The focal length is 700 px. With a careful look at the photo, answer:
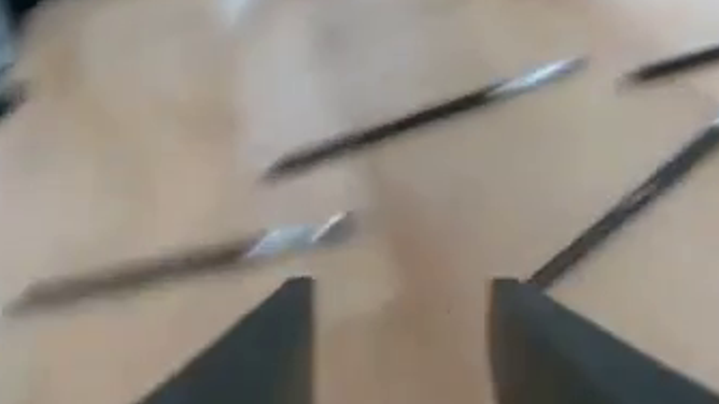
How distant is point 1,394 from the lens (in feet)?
0.807

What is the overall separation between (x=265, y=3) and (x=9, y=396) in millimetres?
276

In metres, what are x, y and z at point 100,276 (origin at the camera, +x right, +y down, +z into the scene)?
(-0.105, 0.030, 0.280)

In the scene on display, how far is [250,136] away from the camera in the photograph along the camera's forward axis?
1.070 feet

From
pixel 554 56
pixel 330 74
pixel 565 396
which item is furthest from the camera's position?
pixel 330 74

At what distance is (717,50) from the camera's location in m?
0.286

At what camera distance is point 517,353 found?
0.303 feet

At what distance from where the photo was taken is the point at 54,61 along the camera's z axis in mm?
449

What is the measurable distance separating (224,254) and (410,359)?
3.62 inches

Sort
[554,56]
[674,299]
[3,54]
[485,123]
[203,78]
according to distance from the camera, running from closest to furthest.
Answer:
1. [674,299]
2. [485,123]
3. [554,56]
4. [203,78]
5. [3,54]

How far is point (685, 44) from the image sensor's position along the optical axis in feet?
0.971

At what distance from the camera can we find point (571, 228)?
9.34 inches

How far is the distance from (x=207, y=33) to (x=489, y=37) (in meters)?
0.177

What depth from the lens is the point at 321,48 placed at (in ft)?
1.219

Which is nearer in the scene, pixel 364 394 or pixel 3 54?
pixel 364 394

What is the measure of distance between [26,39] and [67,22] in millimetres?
31

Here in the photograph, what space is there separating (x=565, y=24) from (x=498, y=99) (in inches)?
2.44

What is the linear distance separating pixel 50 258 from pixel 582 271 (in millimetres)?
215

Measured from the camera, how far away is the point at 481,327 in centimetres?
21.7

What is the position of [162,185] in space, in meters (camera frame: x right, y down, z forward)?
(-0.089, -0.007, 0.314)

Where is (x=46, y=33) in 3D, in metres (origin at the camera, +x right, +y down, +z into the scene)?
(-0.223, -0.120, 0.488)

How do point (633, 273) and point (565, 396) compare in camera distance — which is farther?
point (633, 273)

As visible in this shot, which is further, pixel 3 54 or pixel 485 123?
pixel 3 54
